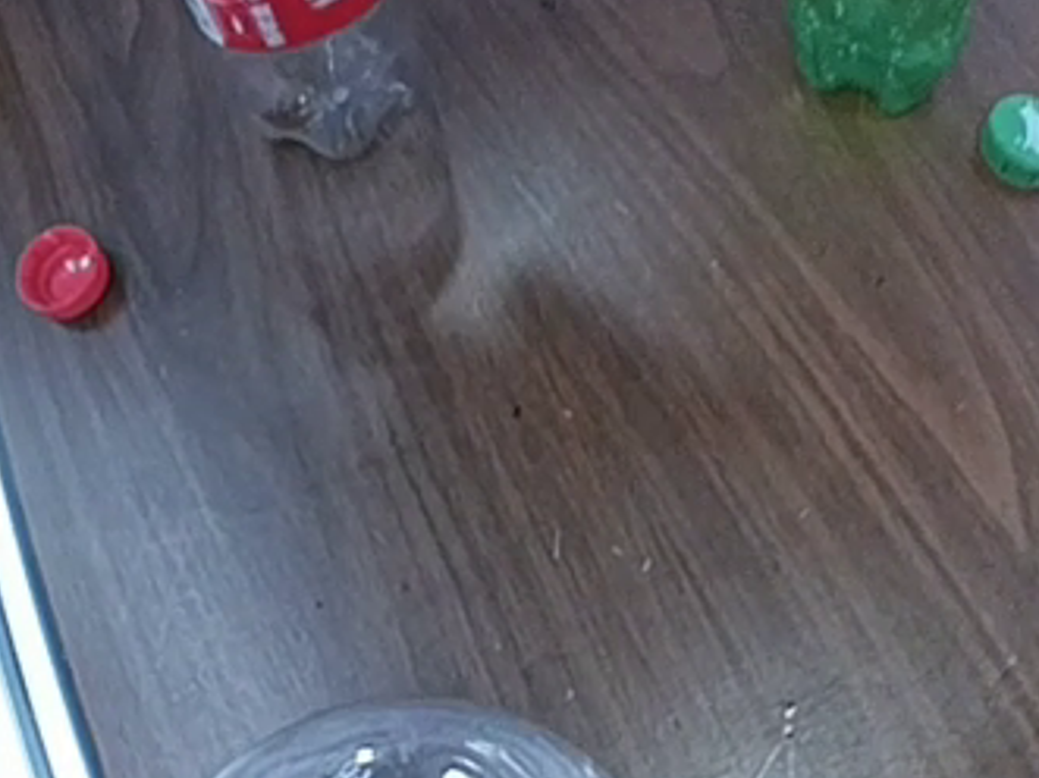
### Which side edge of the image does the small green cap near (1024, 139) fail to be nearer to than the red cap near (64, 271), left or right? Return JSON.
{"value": "left"}

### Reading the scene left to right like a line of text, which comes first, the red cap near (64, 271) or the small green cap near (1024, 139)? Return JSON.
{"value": "the red cap"}

